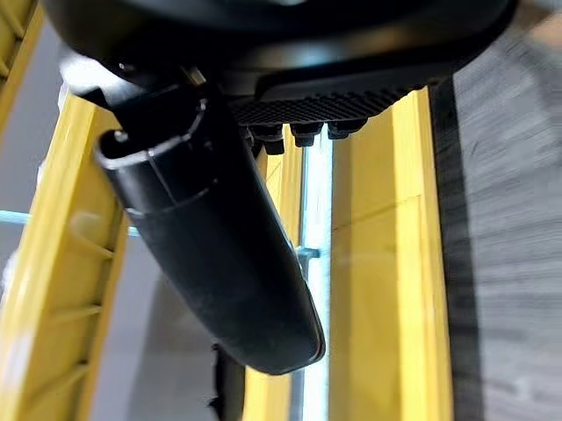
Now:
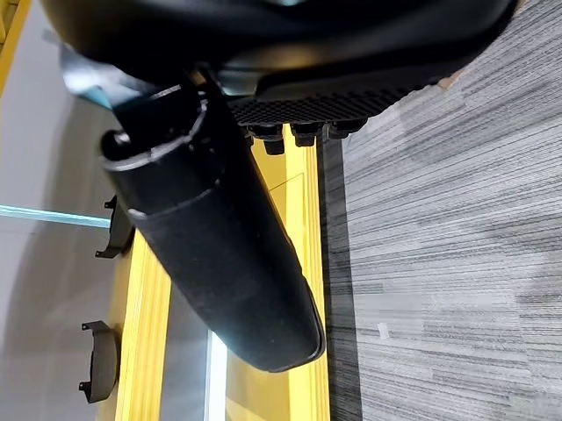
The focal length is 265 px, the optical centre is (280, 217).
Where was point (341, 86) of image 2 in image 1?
on the gripper
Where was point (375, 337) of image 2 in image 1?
[512, 394]
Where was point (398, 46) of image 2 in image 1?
on the gripper
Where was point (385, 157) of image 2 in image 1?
[526, 174]
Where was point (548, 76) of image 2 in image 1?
out of view
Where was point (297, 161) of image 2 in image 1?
[409, 184]
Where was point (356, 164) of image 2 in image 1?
[482, 181]
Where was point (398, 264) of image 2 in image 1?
[550, 308]
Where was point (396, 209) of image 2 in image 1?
[546, 239]
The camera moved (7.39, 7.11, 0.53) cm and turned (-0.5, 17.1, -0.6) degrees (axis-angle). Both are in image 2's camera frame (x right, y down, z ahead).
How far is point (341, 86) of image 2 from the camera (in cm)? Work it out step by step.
Match in image 1: it moves with the camera, so can't triangulate
Depth by eye ≈ 6.3 cm
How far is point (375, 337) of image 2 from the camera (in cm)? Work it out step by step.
Match in image 1: (512, 394)
Lens distortion: small
Without the rotation = (512, 394) rotated by (0.5, -17.1, 0.6) degrees = (396, 362)
Parallax in y = 362 − 337 = 25 px
Pixels from centre = 362 − 217 = 145 px
Depth = (focal length × move down − pixels from centre × move ahead) / parallax = (265 × 7.11 − 145 × 0.53) / 25 = (1884.15 − 76.85) / 25 = 1807.3 / 25 = 72.3 cm
